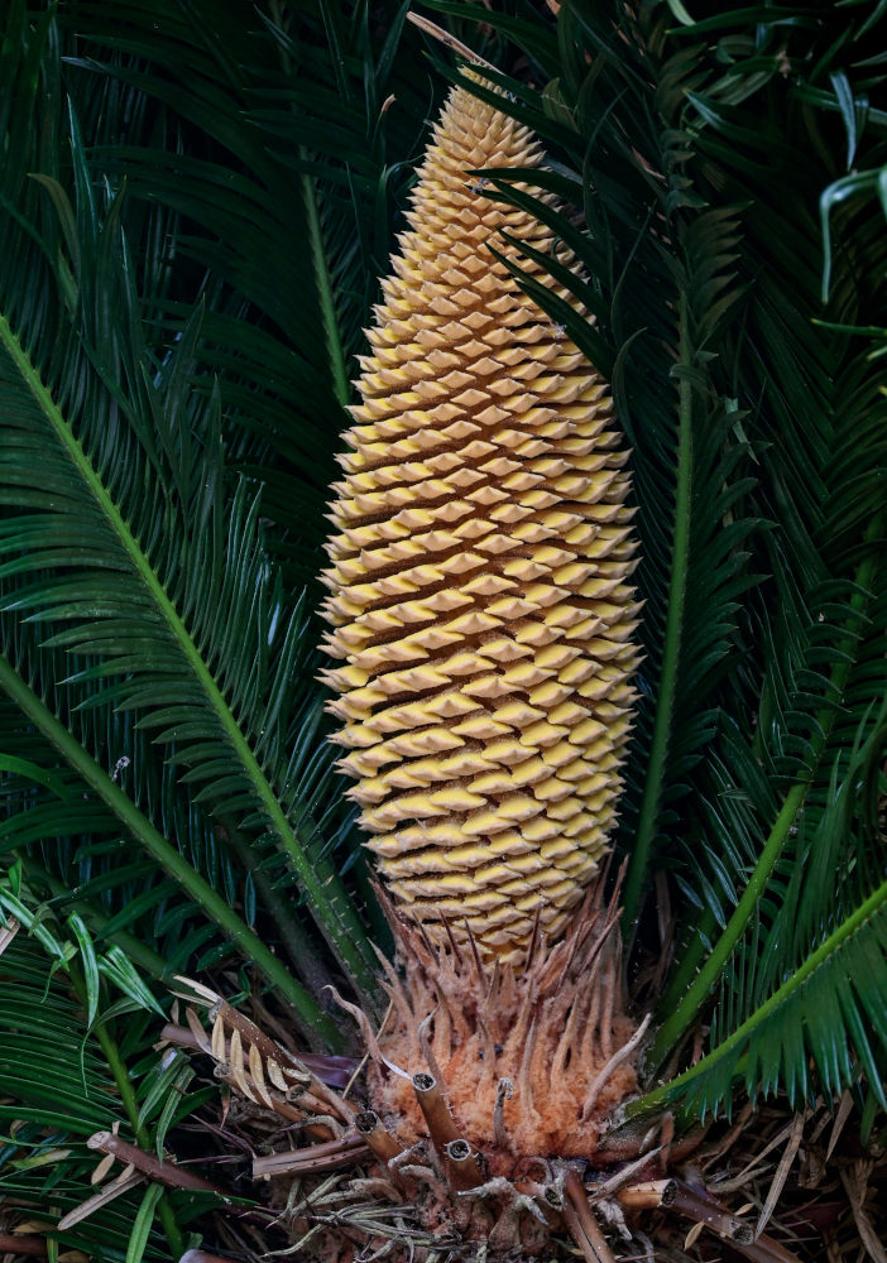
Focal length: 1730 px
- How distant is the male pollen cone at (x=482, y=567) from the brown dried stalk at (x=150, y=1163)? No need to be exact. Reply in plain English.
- From the brown dried stalk at (x=150, y=1163) to the male pollen cone at (x=482, y=567) it is 36 centimeters.
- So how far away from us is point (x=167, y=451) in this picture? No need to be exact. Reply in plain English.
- The distance between the lens and point (x=167, y=451) is 91 centimeters.
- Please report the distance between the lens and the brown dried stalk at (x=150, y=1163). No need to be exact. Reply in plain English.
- Relative to the camera, the brown dried stalk at (x=150, y=1163) sits at a depth of 90 centimeters.
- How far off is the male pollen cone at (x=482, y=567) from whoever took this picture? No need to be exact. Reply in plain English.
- The camera is separated from the male pollen cone at (x=482, y=567) by 83 centimeters.
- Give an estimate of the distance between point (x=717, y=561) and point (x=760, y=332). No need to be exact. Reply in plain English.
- Taking depth into account, point (x=717, y=561) and point (x=760, y=332) are 12 centimeters apart.
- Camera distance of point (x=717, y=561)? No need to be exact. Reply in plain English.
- Relative to the camera, point (x=717, y=561) sits at a depth of 89 centimeters.
